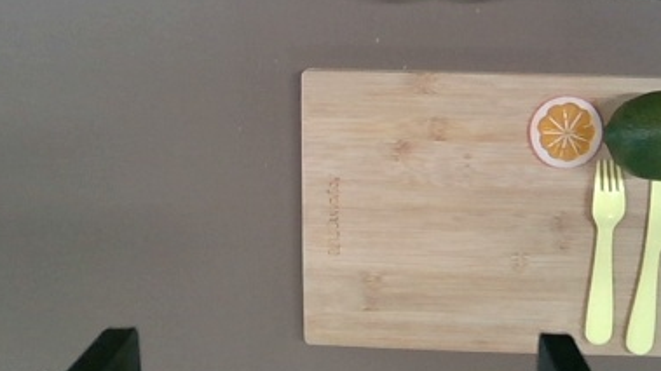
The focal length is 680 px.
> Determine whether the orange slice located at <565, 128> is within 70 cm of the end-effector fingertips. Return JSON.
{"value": true}
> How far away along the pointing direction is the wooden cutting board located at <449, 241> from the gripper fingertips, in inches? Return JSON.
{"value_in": 15.4}
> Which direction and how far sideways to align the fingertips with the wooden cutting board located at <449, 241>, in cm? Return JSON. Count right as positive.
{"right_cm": 6.4}
